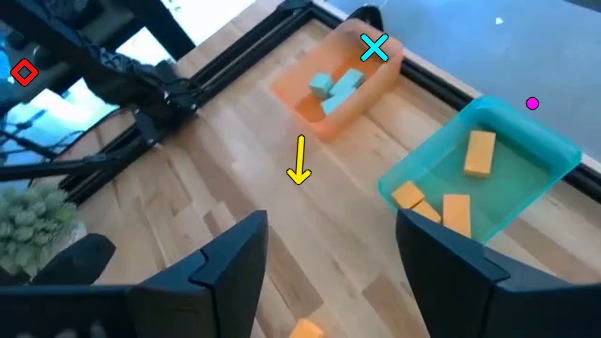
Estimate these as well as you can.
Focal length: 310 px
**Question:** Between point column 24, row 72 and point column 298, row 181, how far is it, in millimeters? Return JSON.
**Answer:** {"value_mm": 857}

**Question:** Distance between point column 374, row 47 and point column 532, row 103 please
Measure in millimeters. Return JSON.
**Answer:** {"value_mm": 1272}

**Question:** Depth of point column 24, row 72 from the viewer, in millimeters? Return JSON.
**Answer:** {"value_mm": 809}

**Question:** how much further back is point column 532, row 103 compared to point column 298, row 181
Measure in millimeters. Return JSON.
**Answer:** {"value_mm": 905}

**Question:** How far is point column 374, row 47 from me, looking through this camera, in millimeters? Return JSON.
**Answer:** {"value_mm": 517}

